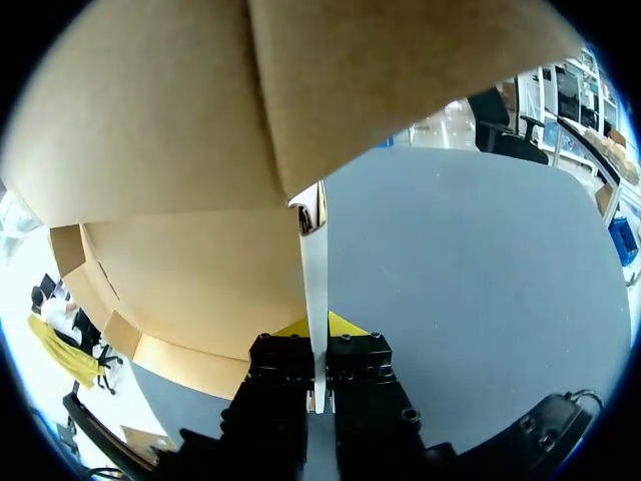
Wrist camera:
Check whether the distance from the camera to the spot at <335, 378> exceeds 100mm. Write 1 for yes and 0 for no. 0
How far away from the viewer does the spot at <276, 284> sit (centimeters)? The spot at <276, 284> sits about 10.2cm away.
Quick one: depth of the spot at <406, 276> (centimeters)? 21.7cm, roughly.
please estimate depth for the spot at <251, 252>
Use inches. Roughly 3.7in.
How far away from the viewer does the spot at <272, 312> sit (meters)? About 0.112m.
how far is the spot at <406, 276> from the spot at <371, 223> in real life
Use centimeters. Close to 10.1cm.
